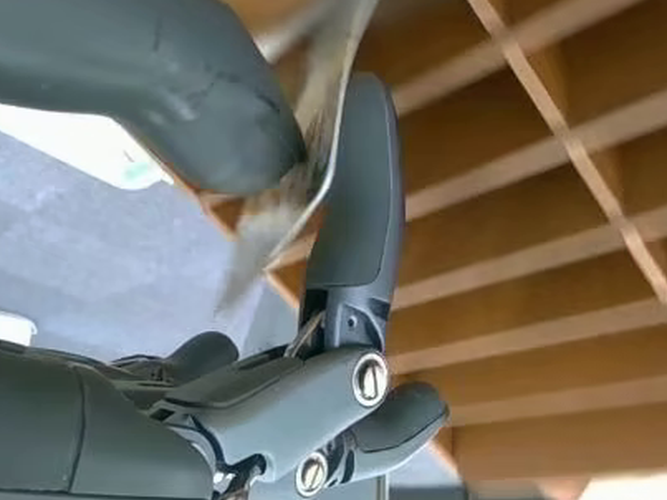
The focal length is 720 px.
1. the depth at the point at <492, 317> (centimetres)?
20.7 centimetres
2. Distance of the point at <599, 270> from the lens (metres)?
0.194 metres
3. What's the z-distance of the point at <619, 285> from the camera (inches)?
7.4 inches
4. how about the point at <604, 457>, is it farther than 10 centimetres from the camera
yes
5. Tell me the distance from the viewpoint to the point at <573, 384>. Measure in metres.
0.208 metres
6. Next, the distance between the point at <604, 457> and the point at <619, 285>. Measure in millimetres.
64 millimetres
